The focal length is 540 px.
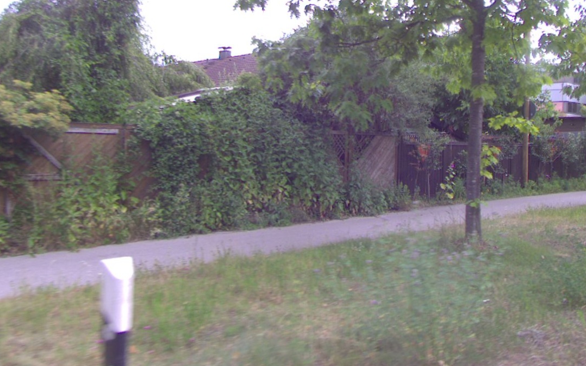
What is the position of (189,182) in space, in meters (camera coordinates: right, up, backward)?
(-1.93, 0.02, -10.24)

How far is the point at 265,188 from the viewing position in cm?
1142

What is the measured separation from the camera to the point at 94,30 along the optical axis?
38.4 ft

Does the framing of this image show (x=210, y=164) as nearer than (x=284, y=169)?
Yes

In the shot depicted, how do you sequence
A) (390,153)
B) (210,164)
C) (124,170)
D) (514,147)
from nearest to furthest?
(124,170) < (210,164) < (390,153) < (514,147)

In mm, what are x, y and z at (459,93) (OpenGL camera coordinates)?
(6462, 3326, -20464)

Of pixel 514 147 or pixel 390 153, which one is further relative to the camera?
pixel 514 147

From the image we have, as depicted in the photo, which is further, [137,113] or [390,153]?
[390,153]

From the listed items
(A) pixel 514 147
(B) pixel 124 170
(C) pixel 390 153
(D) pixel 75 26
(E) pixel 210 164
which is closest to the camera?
(B) pixel 124 170

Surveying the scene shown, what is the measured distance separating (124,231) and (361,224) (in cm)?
434

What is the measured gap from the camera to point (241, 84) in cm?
1185

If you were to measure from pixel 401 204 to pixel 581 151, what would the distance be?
11162 millimetres

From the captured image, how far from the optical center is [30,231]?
829 centimetres

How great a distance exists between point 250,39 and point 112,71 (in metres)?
4.64

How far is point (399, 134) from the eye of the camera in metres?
13.4

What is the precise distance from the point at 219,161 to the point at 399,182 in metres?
5.66

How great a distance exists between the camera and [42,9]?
11.6 m

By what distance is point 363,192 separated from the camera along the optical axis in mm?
12491

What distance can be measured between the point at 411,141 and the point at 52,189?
30.5ft

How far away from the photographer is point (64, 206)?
9135 mm

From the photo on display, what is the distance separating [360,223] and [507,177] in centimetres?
856

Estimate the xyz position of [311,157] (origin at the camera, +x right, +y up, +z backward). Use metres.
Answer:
(0.40, 0.53, -11.69)

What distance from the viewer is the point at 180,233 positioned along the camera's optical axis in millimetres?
9487
